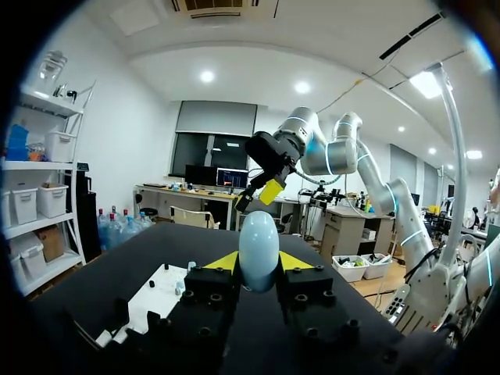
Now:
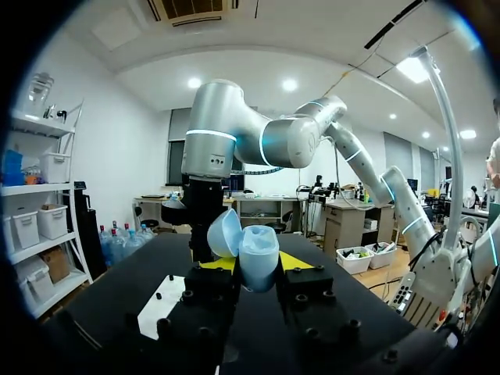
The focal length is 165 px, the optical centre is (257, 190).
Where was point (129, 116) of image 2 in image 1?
[138, 102]
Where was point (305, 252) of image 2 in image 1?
[305, 253]
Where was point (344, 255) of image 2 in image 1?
[340, 262]
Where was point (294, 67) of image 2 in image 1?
[308, 70]
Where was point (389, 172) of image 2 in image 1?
[395, 183]
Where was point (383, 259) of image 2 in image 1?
[378, 271]
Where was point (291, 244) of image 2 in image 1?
[291, 244]
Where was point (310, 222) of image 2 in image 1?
[309, 226]
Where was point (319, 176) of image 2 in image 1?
[323, 182]
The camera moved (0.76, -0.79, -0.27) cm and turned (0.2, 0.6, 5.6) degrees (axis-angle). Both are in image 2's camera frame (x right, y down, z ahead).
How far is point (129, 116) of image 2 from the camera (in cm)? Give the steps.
Match in image 1: (138, 102)
Lens distortion: too large to triangulate
Depth by eye ~ 180.5 cm
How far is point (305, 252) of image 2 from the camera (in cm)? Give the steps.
Match in image 1: (305, 253)
Lens distortion: too large to triangulate
Depth by eye ~ 53.7 cm
